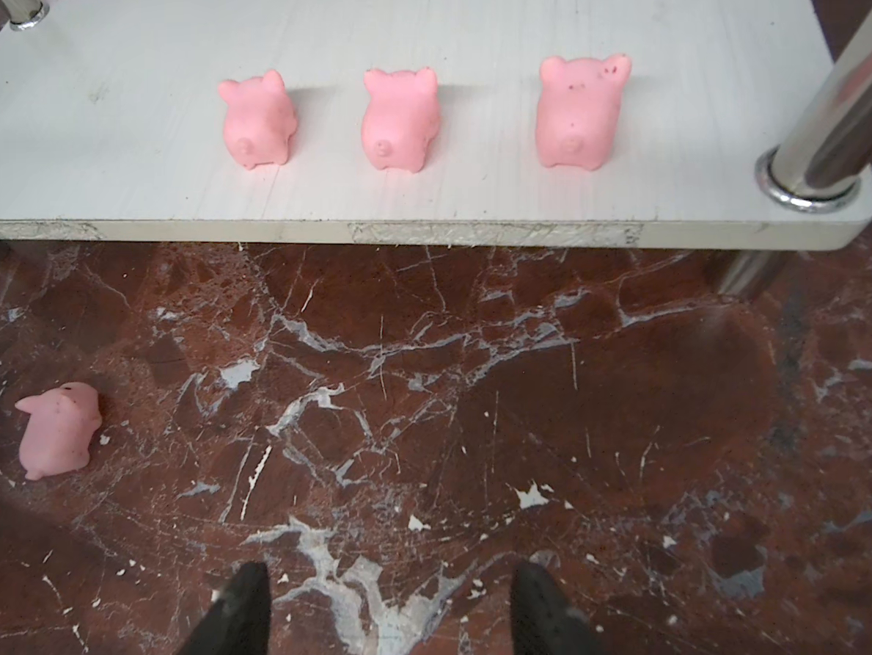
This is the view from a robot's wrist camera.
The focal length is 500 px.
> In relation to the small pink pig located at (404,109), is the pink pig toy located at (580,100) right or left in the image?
right
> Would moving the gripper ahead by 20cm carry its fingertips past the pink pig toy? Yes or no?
yes
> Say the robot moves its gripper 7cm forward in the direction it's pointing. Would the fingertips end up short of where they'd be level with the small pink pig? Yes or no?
yes
